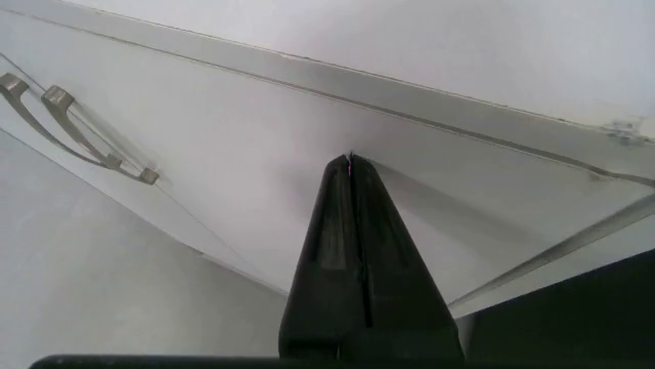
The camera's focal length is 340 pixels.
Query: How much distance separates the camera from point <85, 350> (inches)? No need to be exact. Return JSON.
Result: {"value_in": 30}
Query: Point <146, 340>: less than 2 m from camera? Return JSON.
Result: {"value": true}
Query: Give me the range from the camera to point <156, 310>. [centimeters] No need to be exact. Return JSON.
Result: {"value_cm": 81}
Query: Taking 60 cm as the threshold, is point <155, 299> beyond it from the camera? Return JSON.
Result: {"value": true}
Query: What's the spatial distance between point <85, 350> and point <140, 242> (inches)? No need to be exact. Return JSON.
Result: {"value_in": 10}
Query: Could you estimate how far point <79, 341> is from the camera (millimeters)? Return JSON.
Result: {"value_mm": 760}
